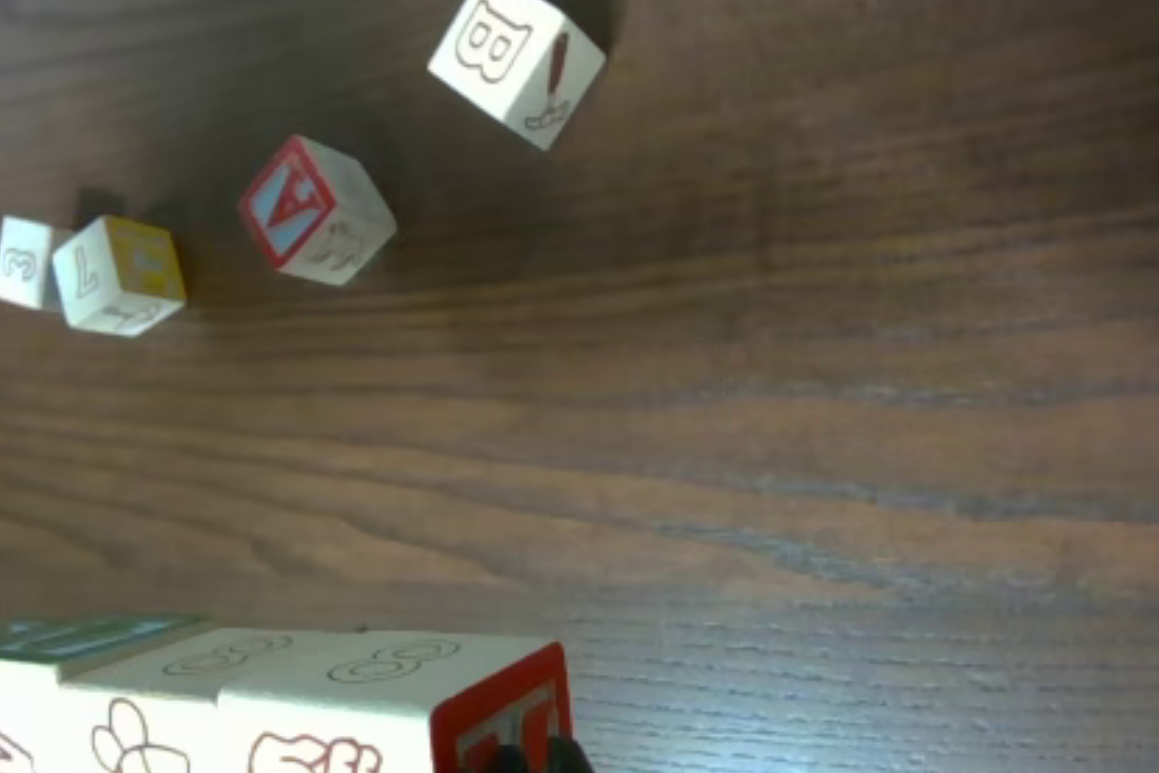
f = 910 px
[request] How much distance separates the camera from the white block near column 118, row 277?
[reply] 12 inches
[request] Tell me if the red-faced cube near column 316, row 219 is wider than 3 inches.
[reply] no
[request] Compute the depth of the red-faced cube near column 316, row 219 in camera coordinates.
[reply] 10 inches
